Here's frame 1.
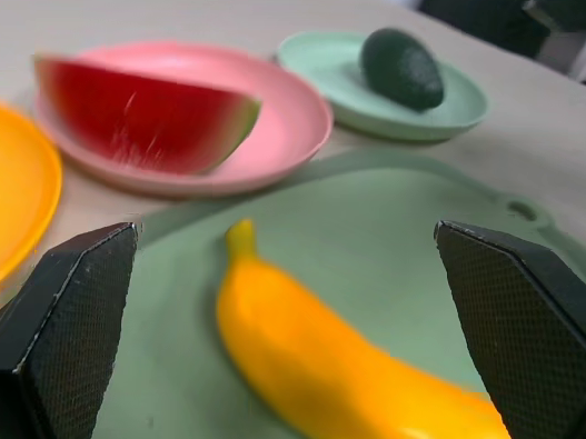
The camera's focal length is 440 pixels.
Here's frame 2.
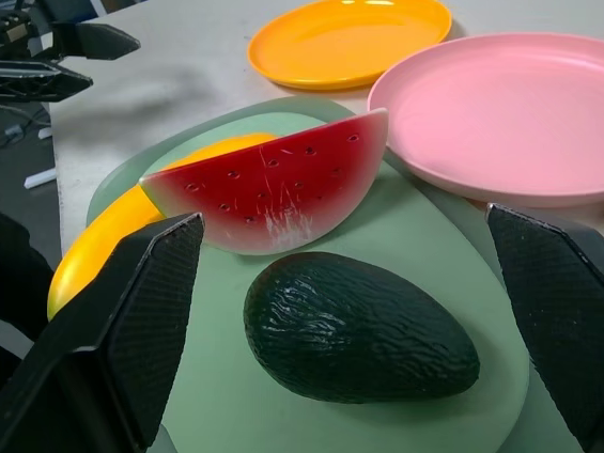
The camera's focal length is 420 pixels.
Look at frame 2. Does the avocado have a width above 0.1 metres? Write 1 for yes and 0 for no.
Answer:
0
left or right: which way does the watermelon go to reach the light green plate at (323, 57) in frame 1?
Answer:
right
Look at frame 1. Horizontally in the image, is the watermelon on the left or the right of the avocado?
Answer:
left
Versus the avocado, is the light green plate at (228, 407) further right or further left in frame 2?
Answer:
left
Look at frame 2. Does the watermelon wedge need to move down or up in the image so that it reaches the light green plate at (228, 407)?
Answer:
down
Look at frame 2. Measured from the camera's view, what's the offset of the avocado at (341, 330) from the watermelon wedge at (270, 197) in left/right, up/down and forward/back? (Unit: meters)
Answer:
0.030 to the right / 0.045 down / 0.071 back
